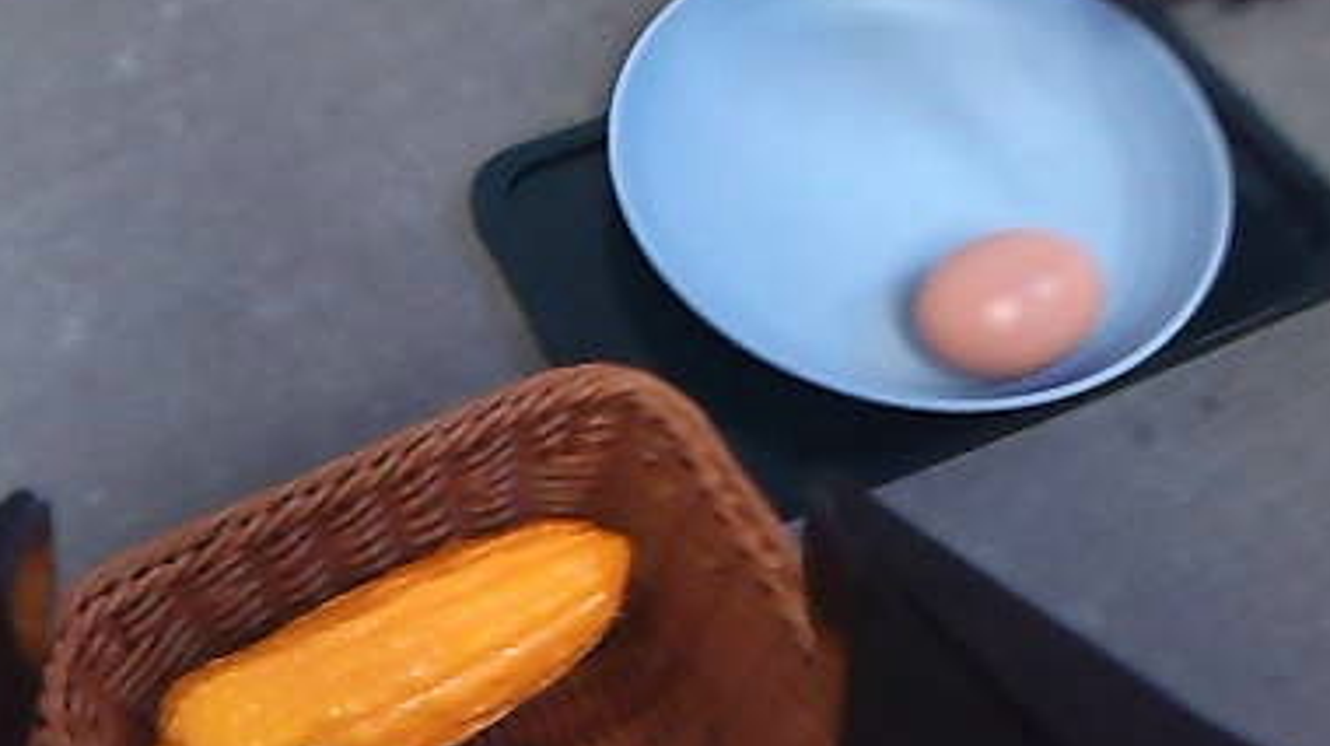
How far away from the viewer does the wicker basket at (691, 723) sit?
That's 44.4 centimetres.
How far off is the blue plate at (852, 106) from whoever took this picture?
Depth: 59.5 centimetres.
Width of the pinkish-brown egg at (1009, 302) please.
Something like 5.8 centimetres.
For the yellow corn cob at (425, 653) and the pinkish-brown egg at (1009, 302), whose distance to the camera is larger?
The pinkish-brown egg is the farther one.
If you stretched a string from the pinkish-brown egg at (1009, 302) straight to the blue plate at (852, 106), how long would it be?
Looks like 12.1 centimetres.
